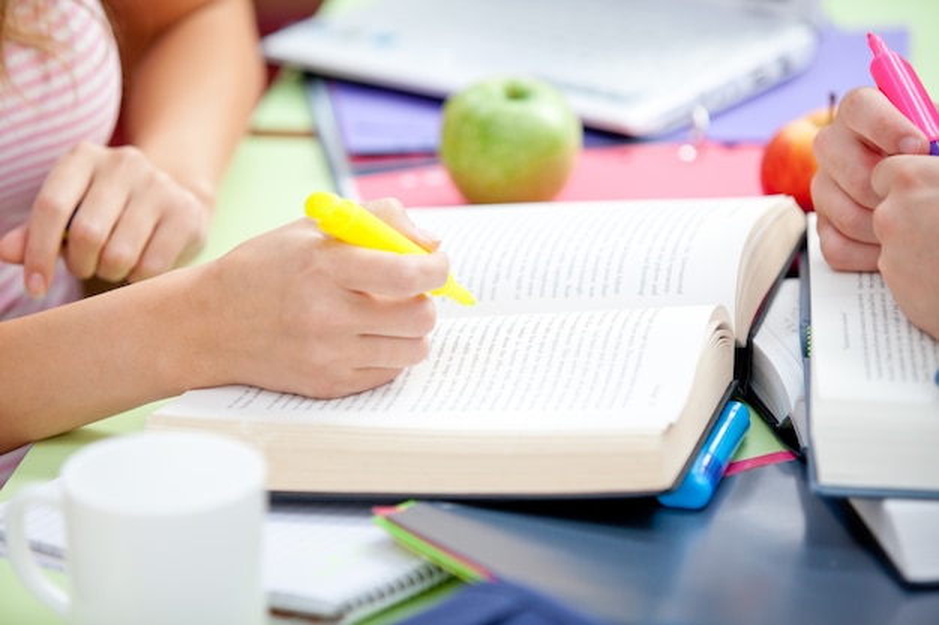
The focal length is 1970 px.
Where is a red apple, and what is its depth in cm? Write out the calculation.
Location: (794, 158)
Edges: (780, 192), (812, 111)
Span in pixels = √((812 − 780)² + (192 − 111)²) = 87 px
True span ≈ 4.6 cm
Depth = focal length × true span / span in pixels = 1970 × 4.6 / 87 = 104.2 cm
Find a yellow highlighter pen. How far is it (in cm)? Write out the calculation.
Location: (371, 234)
Edges: (309, 197), (474, 299)
Span in pixels = √((474 − 309)² + (299 − 197)²) = 194 px
True span ≈ 7.7 cm
Depth = focal length × true span / span in pixels = 1970 × 7.7 / 194 = 78.2 cm
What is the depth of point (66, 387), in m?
0.849
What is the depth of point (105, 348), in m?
0.847
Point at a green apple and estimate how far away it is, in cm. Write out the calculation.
Location: (509, 140)
Edges: (440, 143), (581, 140)
Span in pixels = √((581 − 440)² + (143 − 140)²) = 141 px
True span ≈ 7.9 cm
Depth = focal length × true span / span in pixels = 1970 × 7.9 / 141 = 110.4 cm
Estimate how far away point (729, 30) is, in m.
1.344
